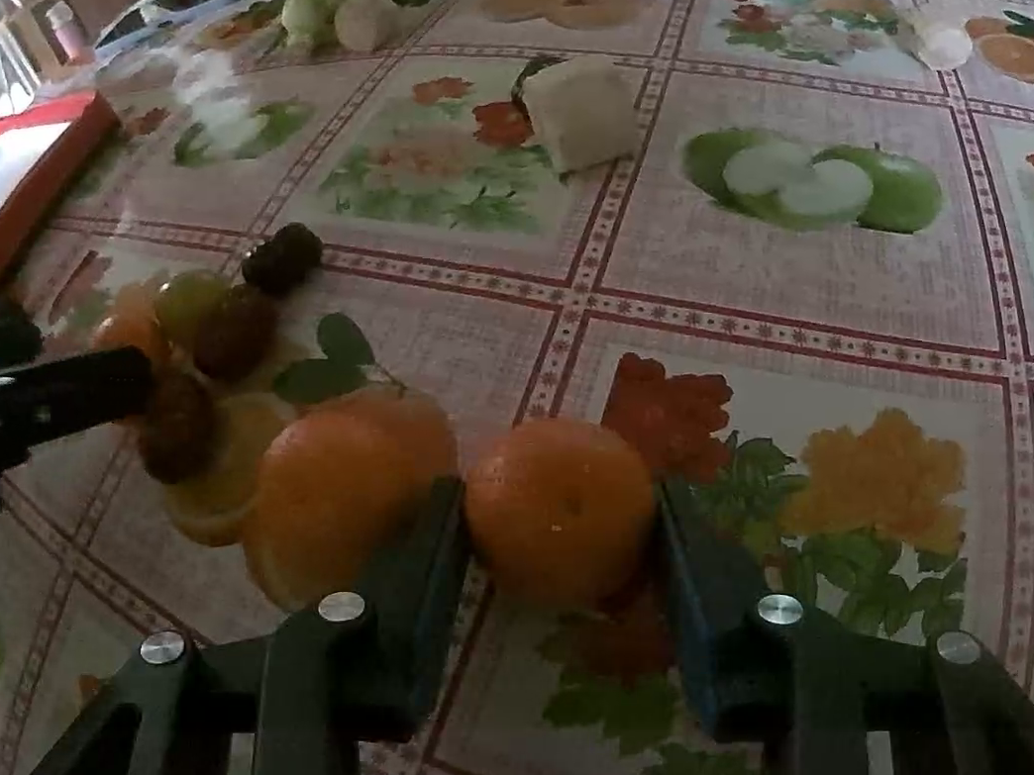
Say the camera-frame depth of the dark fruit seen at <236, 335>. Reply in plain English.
It's 6.1 in away.

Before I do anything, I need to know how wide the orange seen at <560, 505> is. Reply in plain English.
Probably around 1.3 in.

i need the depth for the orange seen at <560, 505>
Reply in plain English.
The camera is 4.0 in from the orange seen at <560, 505>.

